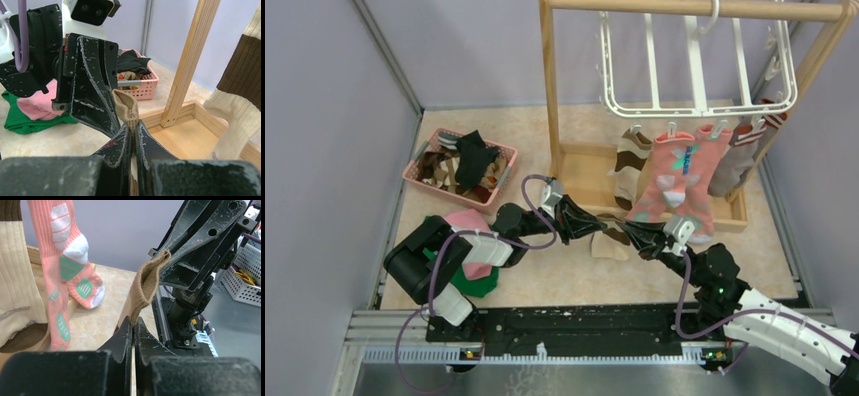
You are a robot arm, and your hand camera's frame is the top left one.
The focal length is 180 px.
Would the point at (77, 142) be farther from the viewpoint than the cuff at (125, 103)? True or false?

true

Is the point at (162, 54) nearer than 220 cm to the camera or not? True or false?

true

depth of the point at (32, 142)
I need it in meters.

0.426 m

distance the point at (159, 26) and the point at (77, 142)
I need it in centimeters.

70.5 cm

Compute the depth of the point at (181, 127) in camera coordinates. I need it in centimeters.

50.3 cm

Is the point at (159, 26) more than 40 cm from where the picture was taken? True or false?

true

